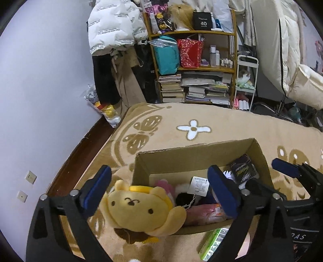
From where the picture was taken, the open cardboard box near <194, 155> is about 0.234 m away.
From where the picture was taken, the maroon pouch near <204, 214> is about 0.180 m away.
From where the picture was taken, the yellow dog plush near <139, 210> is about 0.119 m away.
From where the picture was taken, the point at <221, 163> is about 0.269 m away.
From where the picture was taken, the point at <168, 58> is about 0.842 m away.
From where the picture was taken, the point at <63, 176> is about 0.813 m away.
